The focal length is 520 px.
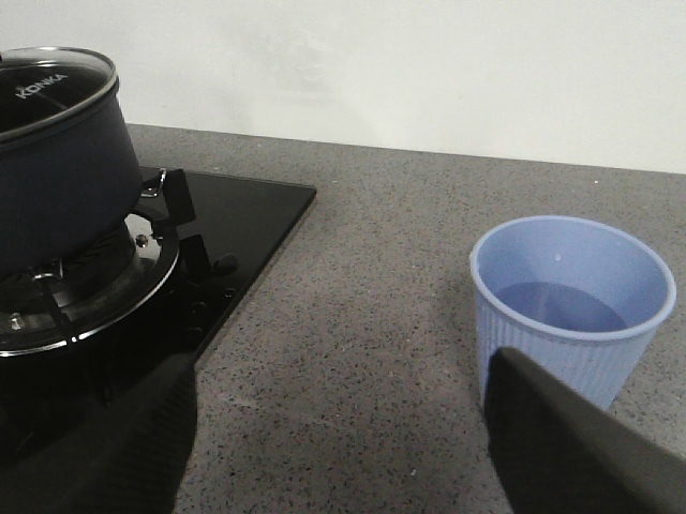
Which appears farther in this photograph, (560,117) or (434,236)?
(560,117)

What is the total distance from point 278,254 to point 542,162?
27.8cm

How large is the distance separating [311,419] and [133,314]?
0.16 metres

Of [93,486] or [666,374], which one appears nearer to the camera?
[93,486]

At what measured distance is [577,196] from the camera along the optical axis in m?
0.47

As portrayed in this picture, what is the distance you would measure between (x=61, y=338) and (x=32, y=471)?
320 millimetres

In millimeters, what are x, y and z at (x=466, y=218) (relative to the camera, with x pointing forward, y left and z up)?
(457, -104, 23)

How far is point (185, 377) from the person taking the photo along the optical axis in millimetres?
104

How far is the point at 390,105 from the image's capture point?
0.55 metres

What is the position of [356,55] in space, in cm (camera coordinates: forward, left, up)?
(52.5, -0.9, 19.0)

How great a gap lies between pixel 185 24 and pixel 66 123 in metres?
0.31

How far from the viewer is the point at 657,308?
217 millimetres

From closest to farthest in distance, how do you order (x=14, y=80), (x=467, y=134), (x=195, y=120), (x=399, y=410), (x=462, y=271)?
(x=399, y=410) < (x=14, y=80) < (x=462, y=271) < (x=467, y=134) < (x=195, y=120)

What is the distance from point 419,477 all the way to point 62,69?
0.34m

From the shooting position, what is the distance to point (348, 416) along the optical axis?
306mm

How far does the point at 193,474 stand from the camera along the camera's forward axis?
0.28m

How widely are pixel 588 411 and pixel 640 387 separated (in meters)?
0.27

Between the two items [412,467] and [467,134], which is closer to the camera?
[412,467]

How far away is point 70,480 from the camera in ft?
0.22

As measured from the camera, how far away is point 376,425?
0.30 metres

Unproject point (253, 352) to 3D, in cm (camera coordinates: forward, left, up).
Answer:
(35.0, 6.2, -7.1)

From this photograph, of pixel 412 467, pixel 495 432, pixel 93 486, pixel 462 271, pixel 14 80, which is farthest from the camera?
pixel 462 271

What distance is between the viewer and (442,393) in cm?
31.5
